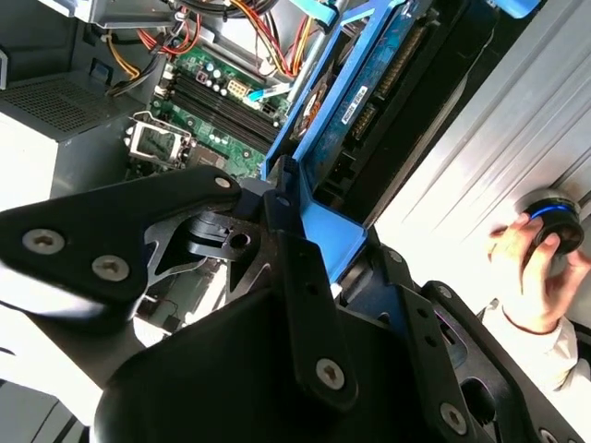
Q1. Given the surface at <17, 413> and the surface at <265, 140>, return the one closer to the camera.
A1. It looks like the surface at <265, 140> is nearer.

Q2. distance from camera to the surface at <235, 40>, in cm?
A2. That's 39.1 centimeters.

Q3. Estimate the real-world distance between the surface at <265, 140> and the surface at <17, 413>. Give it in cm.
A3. Around 142.9 centimeters, point to point.

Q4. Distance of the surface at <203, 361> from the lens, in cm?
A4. That's 6.3 centimeters.

